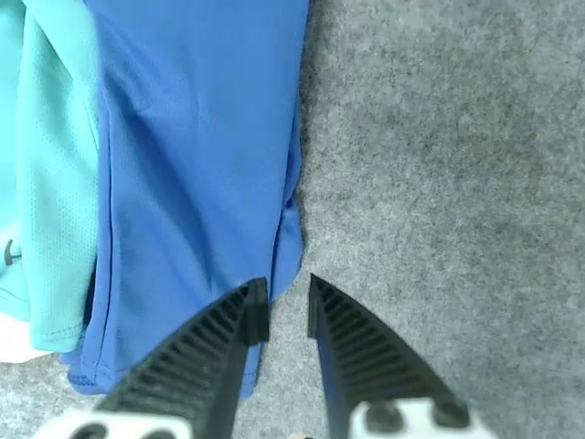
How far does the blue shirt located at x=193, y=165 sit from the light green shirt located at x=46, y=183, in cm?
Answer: I'd say 5.6 cm.
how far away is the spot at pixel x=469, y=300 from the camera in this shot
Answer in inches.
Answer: It's about 9.5 in away.
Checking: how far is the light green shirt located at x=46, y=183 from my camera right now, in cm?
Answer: 16.0 cm.
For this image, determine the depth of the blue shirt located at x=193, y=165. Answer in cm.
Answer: 17.8 cm.
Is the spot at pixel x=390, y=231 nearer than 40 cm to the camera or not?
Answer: yes
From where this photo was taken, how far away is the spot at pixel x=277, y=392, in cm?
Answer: Somewhere near 25.1 cm.
